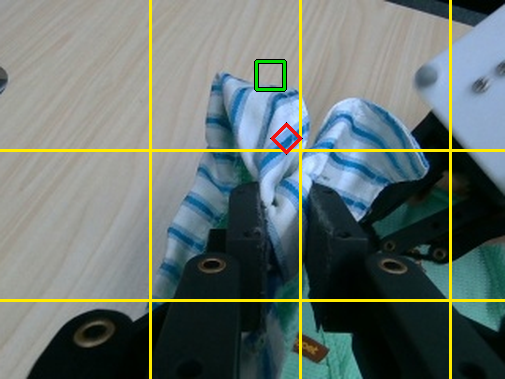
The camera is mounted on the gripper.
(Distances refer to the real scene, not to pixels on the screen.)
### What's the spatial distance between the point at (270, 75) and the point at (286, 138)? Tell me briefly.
Best guess: 20.8 cm.

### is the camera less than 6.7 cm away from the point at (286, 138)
No

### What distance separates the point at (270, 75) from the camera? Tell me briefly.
Maybe 28.7 cm.

